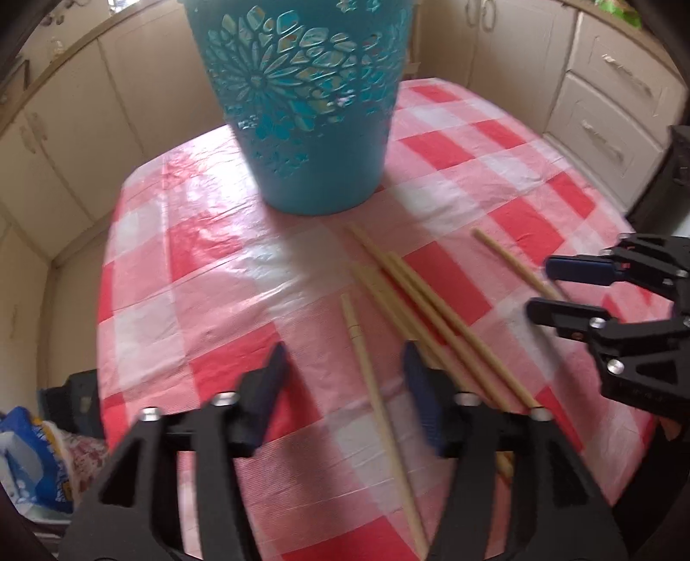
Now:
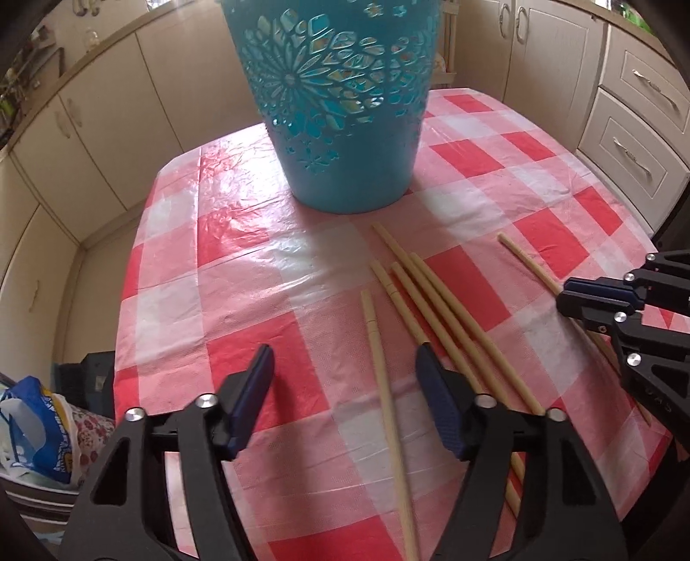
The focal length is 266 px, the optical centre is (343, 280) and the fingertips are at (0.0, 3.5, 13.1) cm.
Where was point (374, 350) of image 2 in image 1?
[360, 354]
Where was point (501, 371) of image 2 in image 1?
[488, 363]
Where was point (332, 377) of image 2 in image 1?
[320, 386]
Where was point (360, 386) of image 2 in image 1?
[349, 392]
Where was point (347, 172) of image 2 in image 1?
[318, 174]
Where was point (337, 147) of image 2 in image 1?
[307, 148]
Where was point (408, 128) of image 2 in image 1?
[379, 125]
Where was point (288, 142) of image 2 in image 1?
[255, 146]
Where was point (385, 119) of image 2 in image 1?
[356, 117]
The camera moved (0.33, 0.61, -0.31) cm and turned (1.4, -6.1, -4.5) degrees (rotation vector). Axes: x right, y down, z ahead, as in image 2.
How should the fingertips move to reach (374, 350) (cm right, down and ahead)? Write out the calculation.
Match in image 1: (360, 354)
Lens distortion: small
With the camera's turn undone = (360, 354) rotated by (-1.4, 6.1, 4.5) degrees = (383, 364)
Shift in y = 364 − 350 = 14 px
Pixels from centre = 364 − 280 = 84 px
Depth = (focal length × move down − pixels from centre × move ahead) ÷ shift = (266 × 0.61 − 84 × (-0.31)) ÷ 14 = (162.26 − (-26.04)) ÷ 14 = 188.3 ÷ 14 = 13.5 cm
Right of the camera = (x − centre x) × depth ÷ focal length = (374 − 343) × 13.5 ÷ 266 = 1.6 cm
Down from the camera = (y − centre y) × depth ÷ focal length = (350 − 280) × 13.5 ÷ 266 = 3.6 cm
Offset = (right, down, depth) − fingertips = (1.6, 3.6, 13.5) − (0.0, 3.5, 13.1) = (1.6, 0.1, 0.4) cm
Between the fingers? yes
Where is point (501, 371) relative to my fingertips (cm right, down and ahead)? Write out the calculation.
Match in image 1: (488, 363)
Lens distortion: too large to triangulate
Estimated depth ≈ 11.3 cm
Right of the camera ≈ 8.1 cm
Down from the camera ≈ 4.7 cm
Offset = (right, down, depth) − fingertips = (8.1, 4.7, 11.3) − (0.0, 3.5, 13.1) = (8.1, 1.2, -1.8) cm
Between the fingers? no
